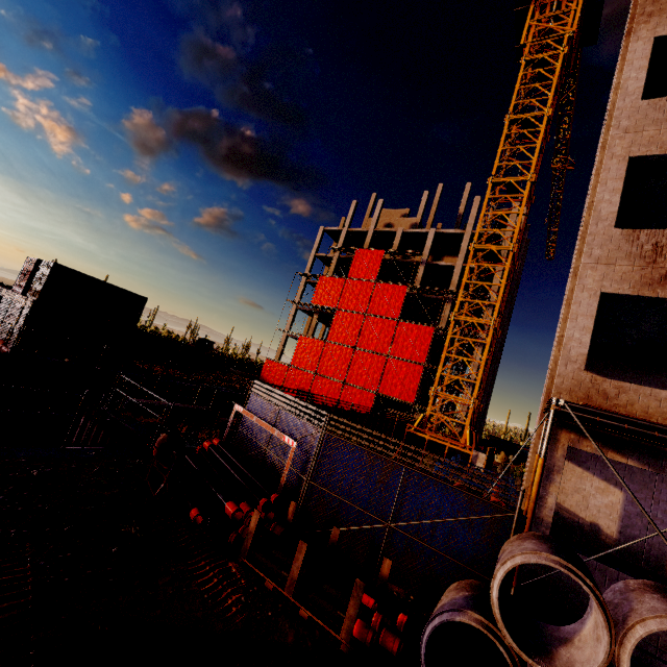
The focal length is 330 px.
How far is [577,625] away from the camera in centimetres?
450

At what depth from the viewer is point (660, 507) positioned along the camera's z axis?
12516 mm

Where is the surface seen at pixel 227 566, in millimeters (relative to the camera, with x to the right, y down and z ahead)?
(-1764, 3885, 5562)

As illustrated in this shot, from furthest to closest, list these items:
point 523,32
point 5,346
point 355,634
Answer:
point 523,32, point 5,346, point 355,634

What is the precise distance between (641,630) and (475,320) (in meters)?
18.5

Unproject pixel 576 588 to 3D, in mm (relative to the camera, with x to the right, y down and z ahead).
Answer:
(5296, 5545, 7258)

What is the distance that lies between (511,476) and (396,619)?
11227mm

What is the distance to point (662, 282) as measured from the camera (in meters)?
8.02

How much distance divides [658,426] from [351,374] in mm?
31447

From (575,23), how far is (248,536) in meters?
34.7

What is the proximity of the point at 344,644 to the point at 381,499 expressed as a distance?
2.39m

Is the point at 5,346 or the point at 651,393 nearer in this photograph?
the point at 651,393

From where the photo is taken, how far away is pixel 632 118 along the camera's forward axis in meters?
9.36

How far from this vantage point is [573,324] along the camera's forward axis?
866cm

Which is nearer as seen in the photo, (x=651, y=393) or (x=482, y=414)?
(x=651, y=393)

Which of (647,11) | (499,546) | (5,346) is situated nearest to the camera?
(499,546)

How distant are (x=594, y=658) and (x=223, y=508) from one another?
21.7ft

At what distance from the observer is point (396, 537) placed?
20.6 ft

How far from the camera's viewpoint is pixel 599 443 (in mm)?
7746

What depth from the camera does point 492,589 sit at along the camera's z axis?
14.0 ft

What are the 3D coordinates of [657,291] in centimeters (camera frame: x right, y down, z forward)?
(778, -101, 802)

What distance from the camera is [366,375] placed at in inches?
1389

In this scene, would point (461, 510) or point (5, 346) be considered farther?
point (5, 346)
